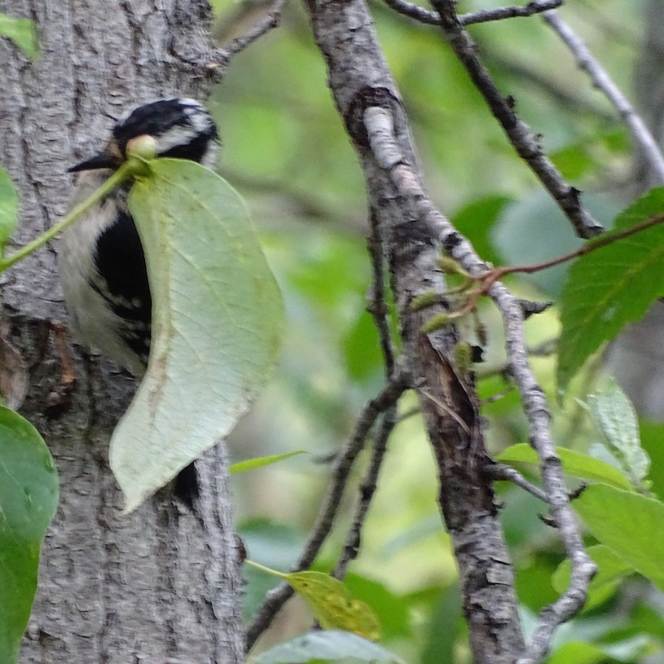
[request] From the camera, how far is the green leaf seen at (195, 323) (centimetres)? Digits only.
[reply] 45.7
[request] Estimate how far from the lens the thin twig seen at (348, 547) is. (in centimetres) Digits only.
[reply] 61.0
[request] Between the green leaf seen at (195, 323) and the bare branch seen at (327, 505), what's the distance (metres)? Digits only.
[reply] 0.183
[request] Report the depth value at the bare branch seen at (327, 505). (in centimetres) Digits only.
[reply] 62.2
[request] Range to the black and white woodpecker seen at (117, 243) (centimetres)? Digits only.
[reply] 59.3
